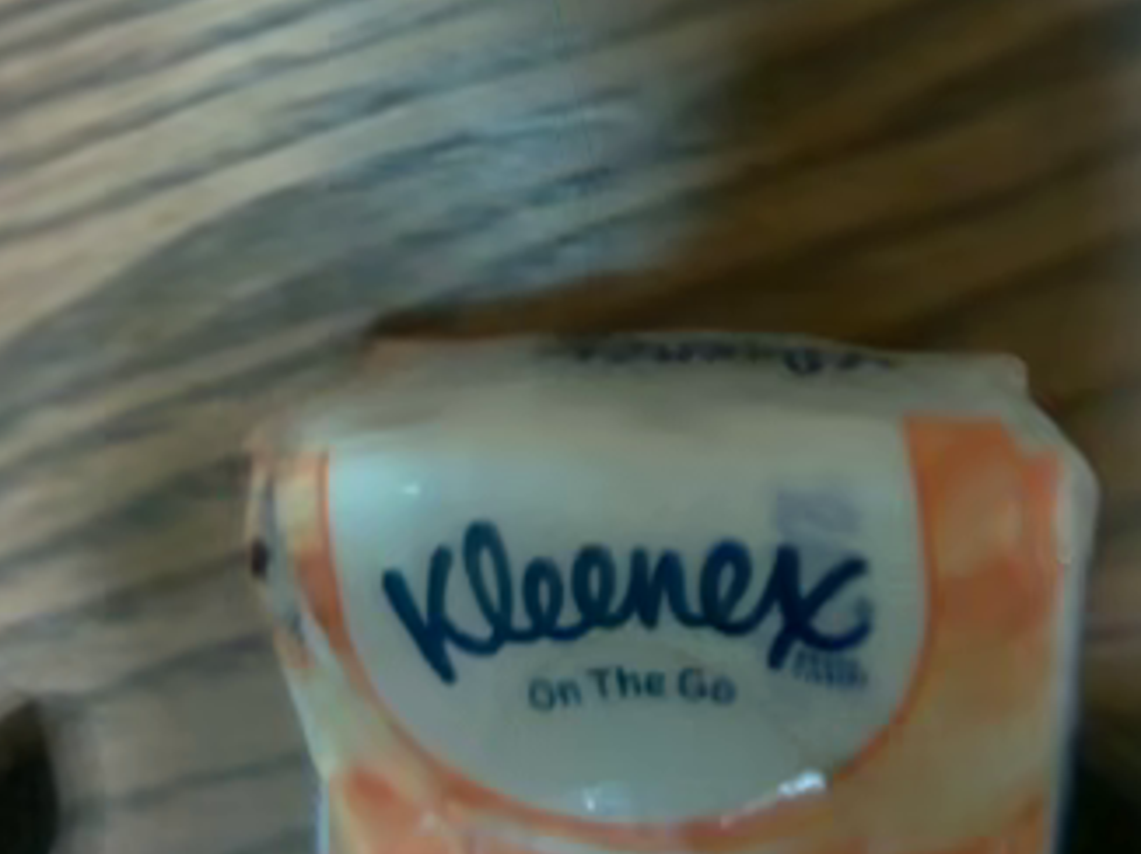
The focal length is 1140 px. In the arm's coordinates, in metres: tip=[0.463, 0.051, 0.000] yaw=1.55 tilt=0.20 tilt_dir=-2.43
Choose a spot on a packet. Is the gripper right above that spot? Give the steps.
Packet: at (666, 568)
Spot straight below the gripper: (540, 758)
Offset right in the picture ≈ 0.010 m
Offset up in the picture ≈ 0.027 m
Picture right, in the arm's axes = (cos(yaw), sin(yaw)) = (cos(1.55), sin(1.55)) = (0.021, 1.000)
Picture up, in the arm's axes = (-sin(yaw), cos(yaw)) = (-1.000, 0.021)
Move = offset right * picture right + offset up * picture up = 0.010 * (0.021, 1.000) + 0.027 * (-1.000, 0.021) = (-0.027, 0.011) m
New position = tip + move = (0.463, 0.051) + (-0.027, 0.011) = (0.436, 0.062) m
Distance to move = sqrt((-0.027)^2 + 0.011^2) = 0.029 m
Lined up (within 0.02 m)? 0.029 >= 0.02, so no
